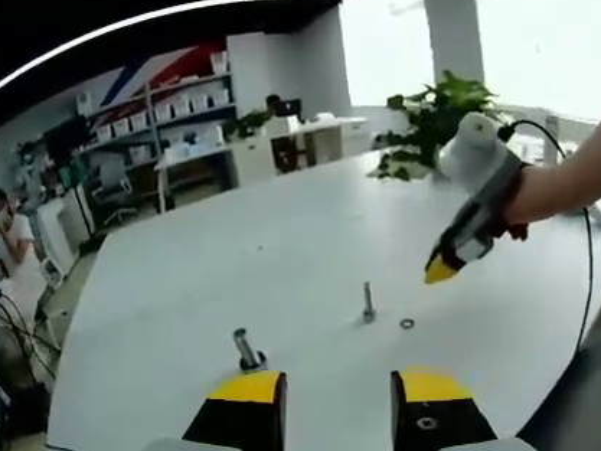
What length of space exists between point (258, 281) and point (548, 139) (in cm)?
112.2

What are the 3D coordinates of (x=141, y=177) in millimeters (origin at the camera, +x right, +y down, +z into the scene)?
(-2708, -820, 4671)

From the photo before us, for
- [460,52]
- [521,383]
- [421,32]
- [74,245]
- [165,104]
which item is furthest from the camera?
[165,104]

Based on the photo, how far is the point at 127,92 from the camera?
15.055 feet

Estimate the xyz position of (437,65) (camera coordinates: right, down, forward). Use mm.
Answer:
(1295, -1601, 2498)

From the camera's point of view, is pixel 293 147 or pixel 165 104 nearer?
pixel 293 147

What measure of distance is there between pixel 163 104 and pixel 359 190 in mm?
5052

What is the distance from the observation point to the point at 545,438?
0.171 meters

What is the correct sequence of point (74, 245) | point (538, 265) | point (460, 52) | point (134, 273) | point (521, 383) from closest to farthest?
point (521, 383), point (538, 265), point (134, 273), point (460, 52), point (74, 245)

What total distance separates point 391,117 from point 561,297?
3.690 meters

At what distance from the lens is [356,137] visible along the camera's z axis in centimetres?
322.6

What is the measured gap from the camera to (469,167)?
0.840 ft

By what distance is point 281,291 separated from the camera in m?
0.515

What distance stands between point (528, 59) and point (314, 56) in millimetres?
3906

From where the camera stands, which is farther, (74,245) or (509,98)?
(74,245)

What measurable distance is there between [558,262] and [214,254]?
2.419 ft

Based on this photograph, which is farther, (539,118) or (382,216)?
(539,118)

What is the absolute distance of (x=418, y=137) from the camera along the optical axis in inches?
35.25

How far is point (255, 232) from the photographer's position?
77.8 cm

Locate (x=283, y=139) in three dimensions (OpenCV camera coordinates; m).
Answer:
(-0.252, -1.191, 4.114)

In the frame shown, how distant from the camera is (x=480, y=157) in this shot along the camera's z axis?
246 millimetres

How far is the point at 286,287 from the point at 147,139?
5.246m

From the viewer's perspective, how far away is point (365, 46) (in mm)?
3611
